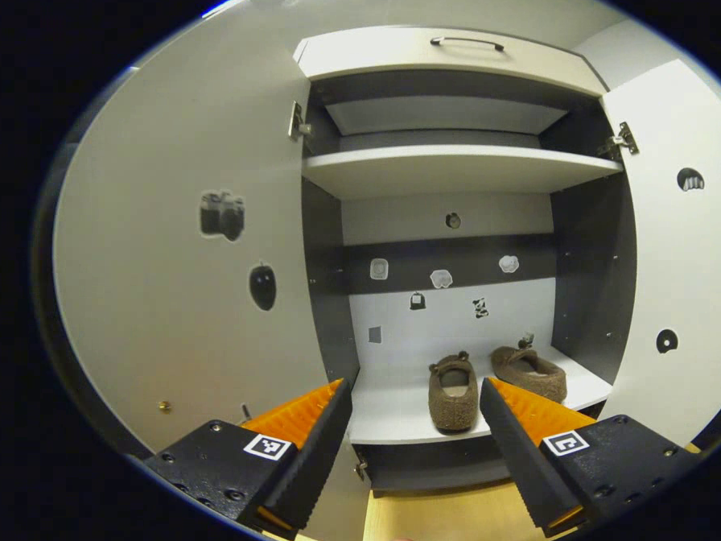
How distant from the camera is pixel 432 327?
0.540m

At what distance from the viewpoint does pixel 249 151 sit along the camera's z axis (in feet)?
0.572

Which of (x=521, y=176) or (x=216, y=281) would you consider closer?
(x=216, y=281)

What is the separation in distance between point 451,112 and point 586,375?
2.099 ft

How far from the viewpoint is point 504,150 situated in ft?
0.791

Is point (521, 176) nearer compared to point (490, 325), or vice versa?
point (521, 176)

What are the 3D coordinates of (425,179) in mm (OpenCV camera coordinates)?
(99, -167, 381)

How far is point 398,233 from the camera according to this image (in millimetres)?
526

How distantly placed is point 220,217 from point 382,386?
467 millimetres

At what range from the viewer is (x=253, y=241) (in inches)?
7.48

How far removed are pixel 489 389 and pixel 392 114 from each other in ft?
1.663

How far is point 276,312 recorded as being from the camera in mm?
216

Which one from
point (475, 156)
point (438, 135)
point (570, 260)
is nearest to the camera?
point (475, 156)

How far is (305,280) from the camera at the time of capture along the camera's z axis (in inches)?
11.33

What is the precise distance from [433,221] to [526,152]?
0.282 metres

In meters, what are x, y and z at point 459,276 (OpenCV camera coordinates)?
(0.207, 0.015, 0.514)

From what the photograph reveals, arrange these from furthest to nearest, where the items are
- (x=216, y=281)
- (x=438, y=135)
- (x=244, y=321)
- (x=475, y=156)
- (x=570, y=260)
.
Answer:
(x=438, y=135)
(x=570, y=260)
(x=475, y=156)
(x=244, y=321)
(x=216, y=281)

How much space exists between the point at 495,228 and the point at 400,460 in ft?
1.994

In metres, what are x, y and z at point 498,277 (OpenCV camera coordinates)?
(0.296, 0.017, 0.497)

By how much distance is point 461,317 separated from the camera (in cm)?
52.5

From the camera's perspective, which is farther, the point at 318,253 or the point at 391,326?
the point at 391,326

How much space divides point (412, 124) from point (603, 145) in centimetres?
38.0

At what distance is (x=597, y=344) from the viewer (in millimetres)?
303
